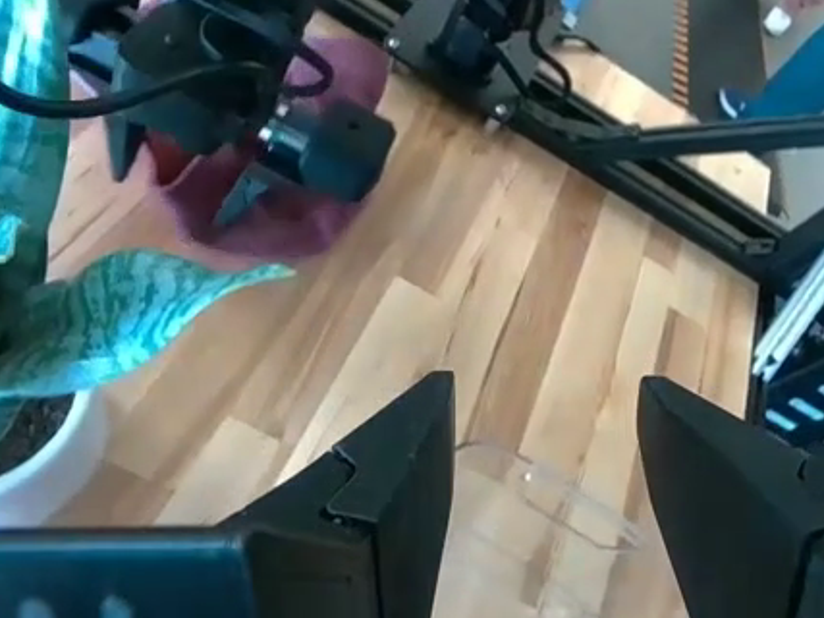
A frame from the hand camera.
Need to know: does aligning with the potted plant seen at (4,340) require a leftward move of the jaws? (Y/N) Y.
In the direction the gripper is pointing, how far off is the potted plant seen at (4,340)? Around 4.1in.
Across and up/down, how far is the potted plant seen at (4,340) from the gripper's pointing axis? Left 7.4in; down 1.3in.
